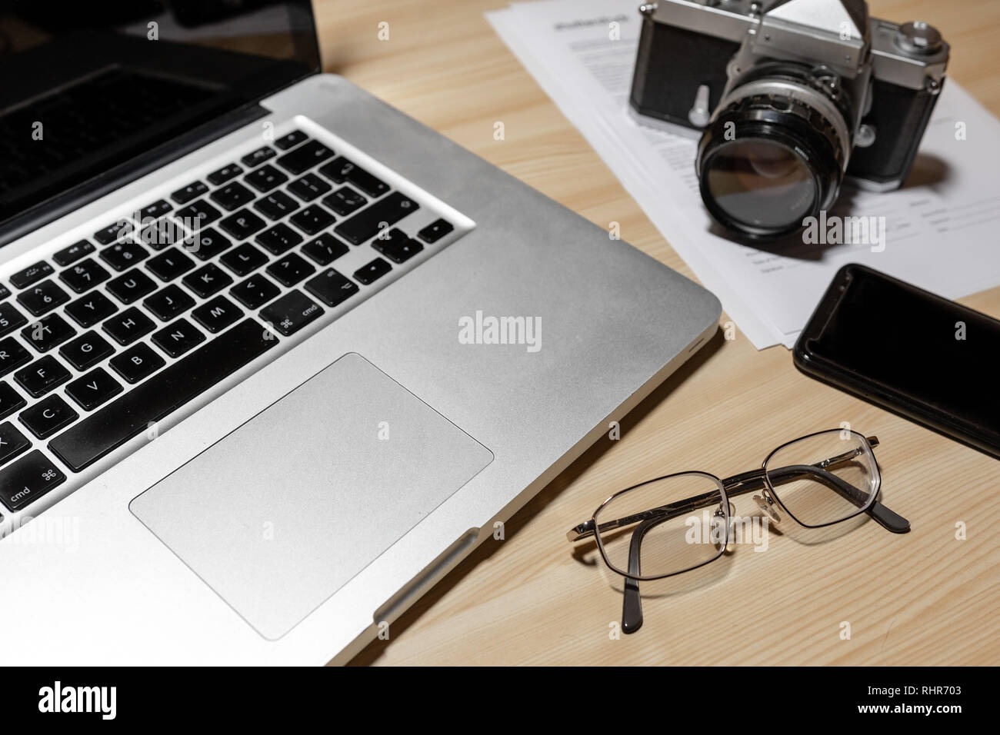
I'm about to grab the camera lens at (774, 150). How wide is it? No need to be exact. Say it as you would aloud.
Six centimetres
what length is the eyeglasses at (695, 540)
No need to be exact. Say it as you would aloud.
Eleven centimetres
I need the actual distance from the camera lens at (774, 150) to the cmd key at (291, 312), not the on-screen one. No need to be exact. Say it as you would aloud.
Twenty centimetres
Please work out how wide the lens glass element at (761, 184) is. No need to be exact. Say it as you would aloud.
Five centimetres
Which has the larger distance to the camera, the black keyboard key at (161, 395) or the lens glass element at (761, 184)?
The lens glass element
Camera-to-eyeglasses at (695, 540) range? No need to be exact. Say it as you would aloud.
Forty centimetres
